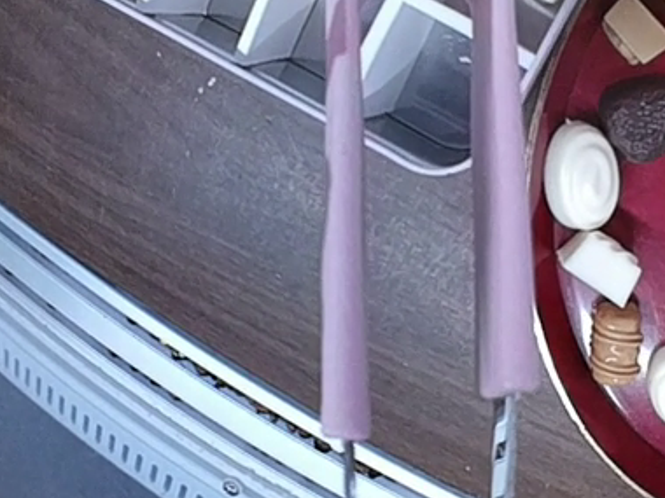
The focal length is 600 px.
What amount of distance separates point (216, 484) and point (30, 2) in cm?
29.0

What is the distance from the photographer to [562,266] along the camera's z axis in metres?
0.193

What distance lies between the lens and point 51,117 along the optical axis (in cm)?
29.4

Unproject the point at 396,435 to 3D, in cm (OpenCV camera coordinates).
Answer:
(2.9, 8.9, 27.4)

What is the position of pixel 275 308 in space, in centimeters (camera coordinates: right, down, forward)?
(-2.7, 2.7, 27.5)

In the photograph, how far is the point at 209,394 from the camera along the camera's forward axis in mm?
308

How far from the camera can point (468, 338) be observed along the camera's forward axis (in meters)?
0.245

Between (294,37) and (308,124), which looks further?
(308,124)

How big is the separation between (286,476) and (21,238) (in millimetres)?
209

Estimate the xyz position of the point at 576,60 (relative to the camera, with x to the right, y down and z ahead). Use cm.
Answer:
(8.2, -6.6, 18.5)

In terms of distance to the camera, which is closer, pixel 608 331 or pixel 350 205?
pixel 350 205

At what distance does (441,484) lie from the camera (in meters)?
0.273

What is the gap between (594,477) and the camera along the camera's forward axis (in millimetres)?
243

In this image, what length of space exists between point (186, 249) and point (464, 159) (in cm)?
15.6

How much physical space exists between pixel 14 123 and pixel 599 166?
0.994ft

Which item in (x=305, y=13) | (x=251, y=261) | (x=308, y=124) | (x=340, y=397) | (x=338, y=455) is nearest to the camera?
(x=340, y=397)

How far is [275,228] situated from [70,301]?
0.493ft

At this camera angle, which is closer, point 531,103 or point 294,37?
point 531,103

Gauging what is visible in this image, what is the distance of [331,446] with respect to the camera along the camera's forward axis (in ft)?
0.966

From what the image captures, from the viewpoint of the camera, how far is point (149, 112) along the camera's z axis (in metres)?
0.269

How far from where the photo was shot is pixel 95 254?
30.9cm

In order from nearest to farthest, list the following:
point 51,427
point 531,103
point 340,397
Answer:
point 340,397 < point 531,103 < point 51,427

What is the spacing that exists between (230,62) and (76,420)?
0.279 m
